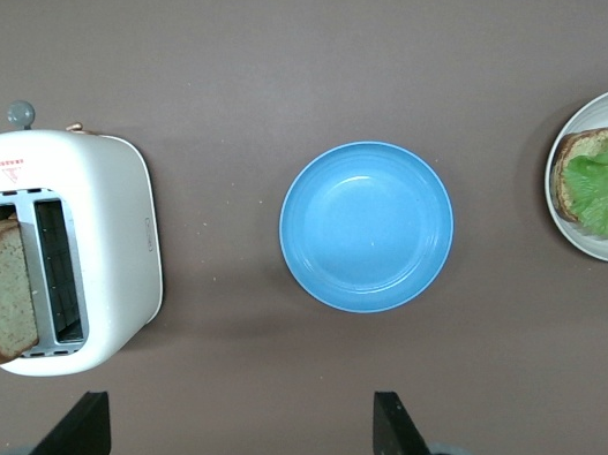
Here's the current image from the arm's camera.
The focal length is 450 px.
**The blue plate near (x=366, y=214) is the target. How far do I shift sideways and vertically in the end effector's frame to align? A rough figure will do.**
12 centimeters right and 5 centimeters up

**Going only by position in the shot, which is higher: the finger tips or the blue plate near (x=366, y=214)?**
the blue plate near (x=366, y=214)

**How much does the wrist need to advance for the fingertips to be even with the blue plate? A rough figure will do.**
about 37 centimeters

